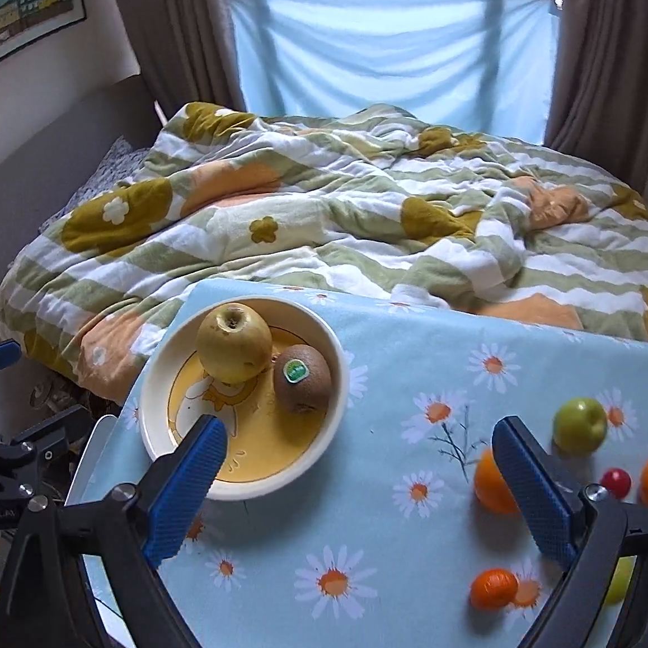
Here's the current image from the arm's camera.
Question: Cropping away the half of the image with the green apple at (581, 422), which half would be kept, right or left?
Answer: Left.

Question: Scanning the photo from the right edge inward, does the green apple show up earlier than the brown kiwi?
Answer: Yes.

